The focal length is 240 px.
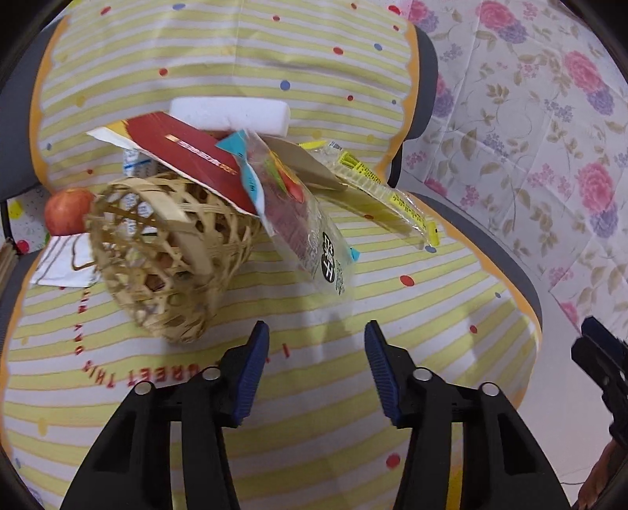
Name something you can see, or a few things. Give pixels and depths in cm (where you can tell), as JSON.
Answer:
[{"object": "red card", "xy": [188, 157], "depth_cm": 10.8}, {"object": "clear snack bag", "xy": [309, 235]}, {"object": "tipped wicker basket", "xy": [165, 258], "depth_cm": 8.6}, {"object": "yellow wrapper", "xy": [376, 188], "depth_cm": 25.3}]

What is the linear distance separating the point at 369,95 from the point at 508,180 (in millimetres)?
384

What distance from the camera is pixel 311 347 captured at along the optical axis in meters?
0.14

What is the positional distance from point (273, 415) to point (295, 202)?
0.12 m

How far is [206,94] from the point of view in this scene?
0.20 metres

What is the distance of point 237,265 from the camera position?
0.13 metres

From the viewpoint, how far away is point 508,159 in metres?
0.38

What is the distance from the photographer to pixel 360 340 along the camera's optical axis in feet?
0.52

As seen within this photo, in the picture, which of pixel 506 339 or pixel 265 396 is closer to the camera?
pixel 265 396

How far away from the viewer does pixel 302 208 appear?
5.61 inches

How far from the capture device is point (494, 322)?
0.632 ft

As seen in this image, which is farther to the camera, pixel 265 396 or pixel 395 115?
pixel 395 115

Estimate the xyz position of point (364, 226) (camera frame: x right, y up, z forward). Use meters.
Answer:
(0.056, 0.048, 0.279)

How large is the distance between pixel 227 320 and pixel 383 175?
398 millimetres

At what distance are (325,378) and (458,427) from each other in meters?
0.10

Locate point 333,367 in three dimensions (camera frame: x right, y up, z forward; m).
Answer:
(0.010, -0.061, 0.138)

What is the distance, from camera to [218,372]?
75 millimetres

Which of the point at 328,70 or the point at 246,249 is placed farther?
the point at 328,70
